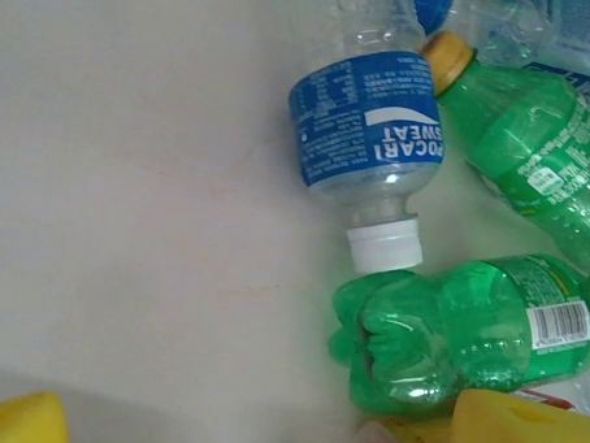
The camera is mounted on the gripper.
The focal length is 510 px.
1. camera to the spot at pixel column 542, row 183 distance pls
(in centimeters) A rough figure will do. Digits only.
24
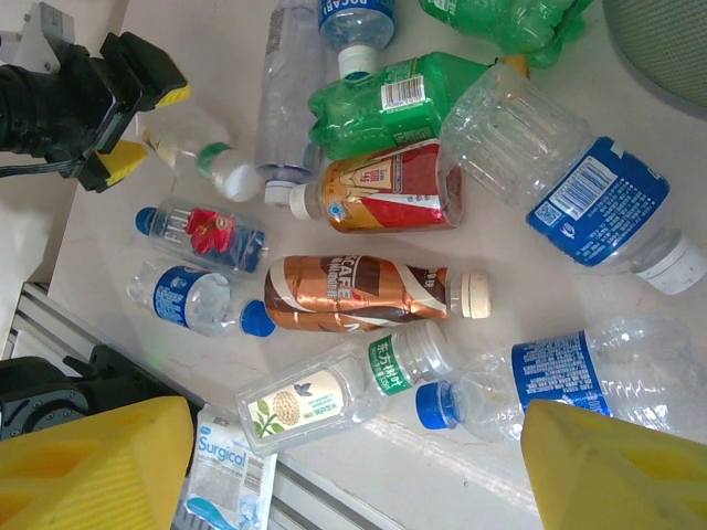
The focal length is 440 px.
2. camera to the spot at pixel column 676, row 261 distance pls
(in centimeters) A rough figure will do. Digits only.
23
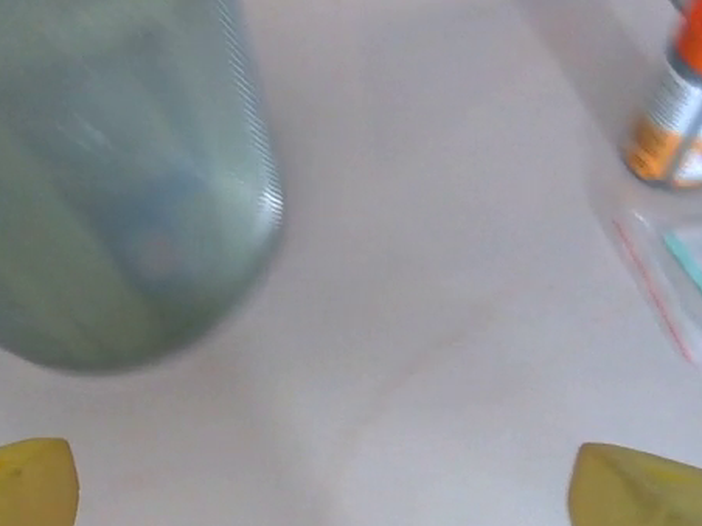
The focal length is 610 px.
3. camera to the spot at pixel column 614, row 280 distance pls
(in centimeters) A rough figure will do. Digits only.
35
